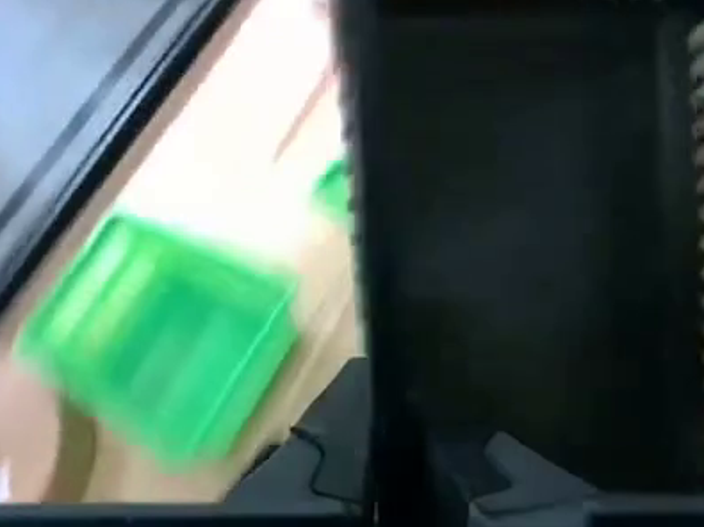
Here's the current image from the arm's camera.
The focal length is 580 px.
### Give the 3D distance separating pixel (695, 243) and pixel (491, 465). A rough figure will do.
0.13m

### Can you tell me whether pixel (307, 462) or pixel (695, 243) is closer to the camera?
pixel (307, 462)

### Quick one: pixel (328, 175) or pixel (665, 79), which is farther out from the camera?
pixel (328, 175)

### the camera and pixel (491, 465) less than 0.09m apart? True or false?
true

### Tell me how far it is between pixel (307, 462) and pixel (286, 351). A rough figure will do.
0.31m

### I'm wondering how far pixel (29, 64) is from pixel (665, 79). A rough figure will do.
2.32m

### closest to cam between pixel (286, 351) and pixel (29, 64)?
pixel (286, 351)

